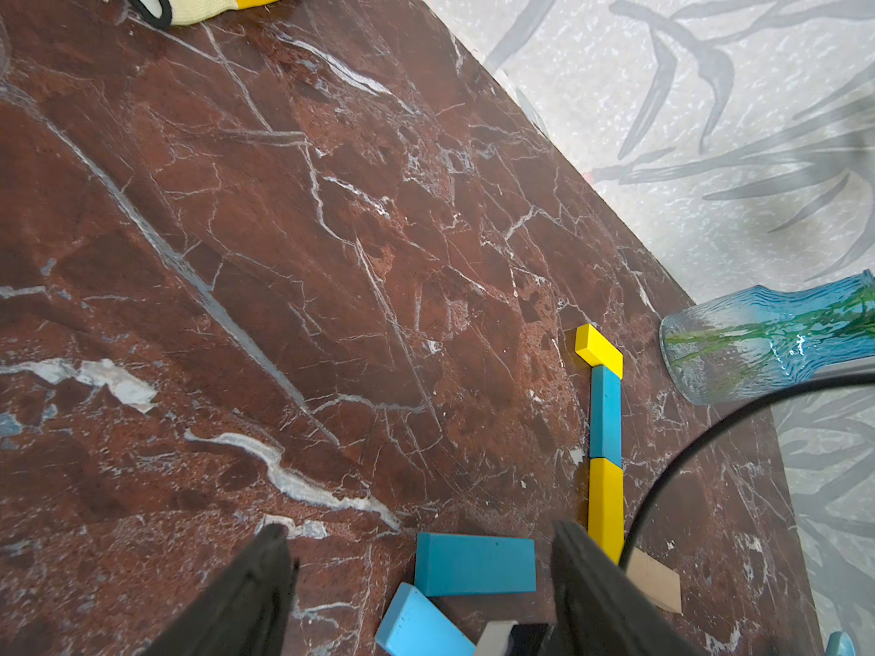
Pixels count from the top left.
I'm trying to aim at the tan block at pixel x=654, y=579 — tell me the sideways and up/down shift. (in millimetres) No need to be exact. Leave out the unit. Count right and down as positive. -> (+207, +242)
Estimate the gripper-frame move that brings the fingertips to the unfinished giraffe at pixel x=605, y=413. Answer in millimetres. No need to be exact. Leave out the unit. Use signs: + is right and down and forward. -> (+180, +140, +223)
